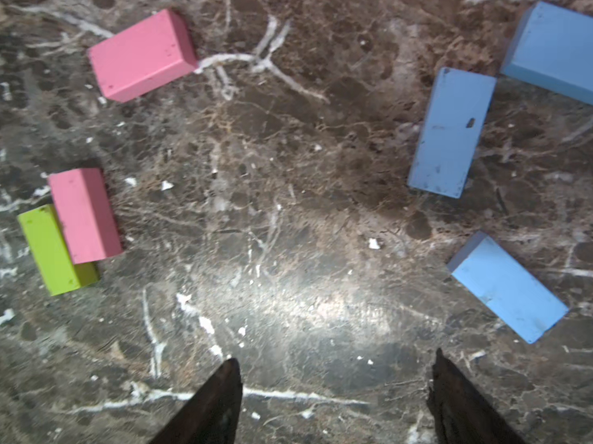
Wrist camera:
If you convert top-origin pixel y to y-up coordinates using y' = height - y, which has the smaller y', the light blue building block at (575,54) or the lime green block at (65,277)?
the lime green block
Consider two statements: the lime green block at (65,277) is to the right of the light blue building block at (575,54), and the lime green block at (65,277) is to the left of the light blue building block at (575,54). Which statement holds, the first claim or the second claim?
the second claim
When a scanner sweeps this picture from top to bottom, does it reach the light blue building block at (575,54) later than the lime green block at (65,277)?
no
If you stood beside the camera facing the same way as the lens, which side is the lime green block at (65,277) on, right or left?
left
